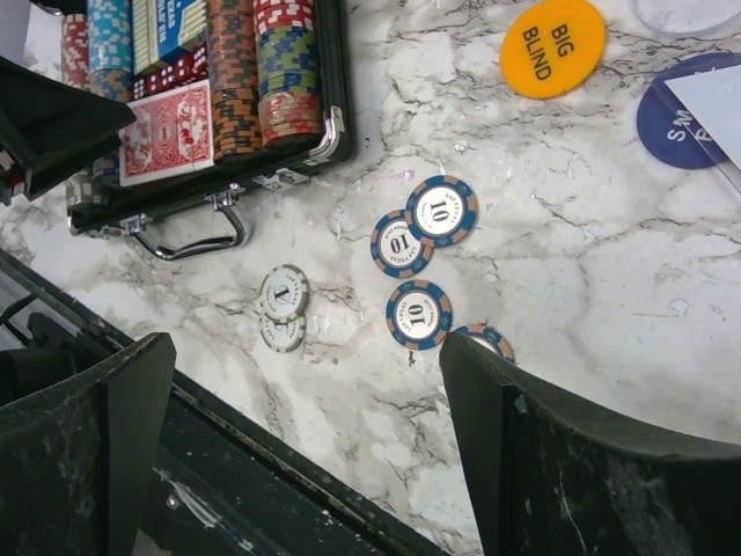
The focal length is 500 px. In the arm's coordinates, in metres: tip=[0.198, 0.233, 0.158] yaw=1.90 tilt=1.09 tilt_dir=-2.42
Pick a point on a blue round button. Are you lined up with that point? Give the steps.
Blue round button: at (669, 130)
Where the gripper would land, going straight down: (480, 334)
Offset right in the image ≈ 0.090 m
Offset up in the image ≈ 0.089 m
Image right, in the arm's axes = (cos(yaw), sin(yaw)) = (cos(1.90), sin(1.90)) = (-0.323, 0.946)
Image up, in the arm's axes = (-sin(yaw), cos(yaw)) = (-0.946, -0.323)
Move = offset right · image right + offset up · image up = 0.090 · (-0.323, 0.946) + 0.089 · (-0.946, -0.323) = (-0.113, 0.056) m
Target = tip + move = (0.198, 0.233) + (-0.113, 0.056) = (0.085, 0.289) m
Length of the move = √((-0.113)² + 0.056²) = 0.126 m
Lined up (within 0.02 m)? 0.126 ≥ 0.02, so no
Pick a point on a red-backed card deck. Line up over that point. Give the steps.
Red-backed card deck: at (169, 150)
Where the gripper would land, going straight down: (480, 334)
Offset right in the image ≈ -0.219 m
Offset up in the image ≈ 0.136 m
Image right, in the arm's axes = (cos(yaw), sin(yaw)) = (cos(1.90), sin(1.90)) = (-0.323, 0.946)
Image up, in the arm's axes = (-sin(yaw), cos(yaw)) = (-0.946, -0.323)
Move = offset right · image right + offset up · image up = -0.219 · (-0.323, 0.946) + 0.136 · (-0.946, -0.323) = (-0.058, -0.251) m
Target = tip + move = (0.198, 0.233) + (-0.058, -0.251) = (0.140, -0.018) m
Length of the move = √((-0.058)² + (-0.251)²) = 0.258 m
Lined up already (within 0.02 m)? 0.258 ≥ 0.02, so no
